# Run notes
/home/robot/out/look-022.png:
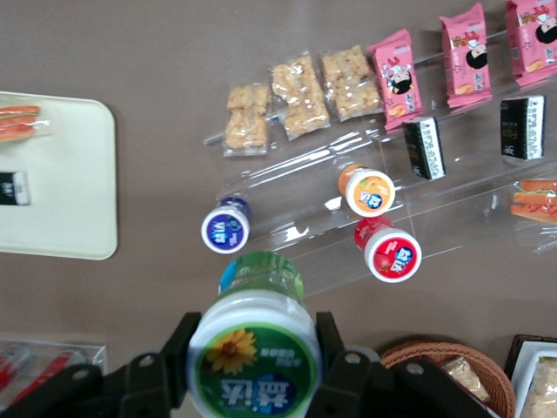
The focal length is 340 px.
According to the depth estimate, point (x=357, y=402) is 0.078 meters from the camera.
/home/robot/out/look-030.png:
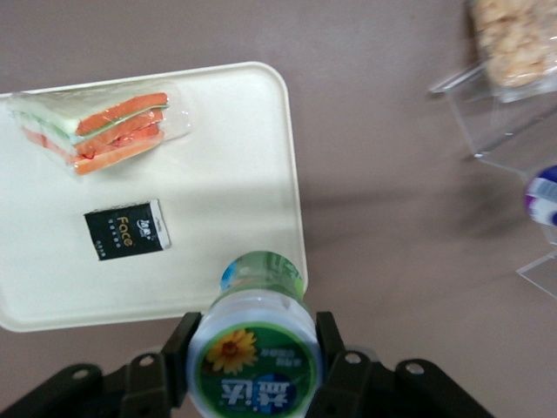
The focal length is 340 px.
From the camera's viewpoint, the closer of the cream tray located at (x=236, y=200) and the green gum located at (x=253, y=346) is the green gum.
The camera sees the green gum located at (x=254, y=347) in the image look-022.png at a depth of 0.127 meters.
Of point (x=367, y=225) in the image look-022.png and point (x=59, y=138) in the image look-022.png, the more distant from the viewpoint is point (x=59, y=138) in the image look-022.png.
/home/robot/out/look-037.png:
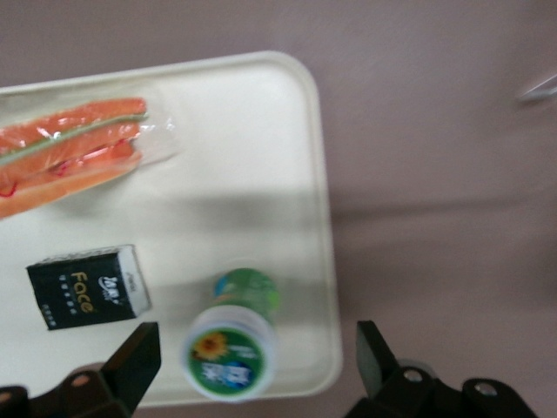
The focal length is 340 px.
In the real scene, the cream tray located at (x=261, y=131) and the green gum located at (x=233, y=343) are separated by 0.145 meters, point to point.
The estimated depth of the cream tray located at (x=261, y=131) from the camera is 0.245 meters.
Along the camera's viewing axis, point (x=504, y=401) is 0.085 meters out.
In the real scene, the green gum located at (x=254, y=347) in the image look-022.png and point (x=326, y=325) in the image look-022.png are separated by 0.029 meters, point to point.
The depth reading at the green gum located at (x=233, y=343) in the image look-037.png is 0.179 meters.
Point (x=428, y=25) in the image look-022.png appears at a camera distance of 0.498 meters.
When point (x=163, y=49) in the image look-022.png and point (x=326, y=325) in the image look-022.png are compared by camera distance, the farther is point (x=163, y=49) in the image look-022.png.
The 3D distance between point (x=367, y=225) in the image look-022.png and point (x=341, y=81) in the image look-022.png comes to 0.226 meters.
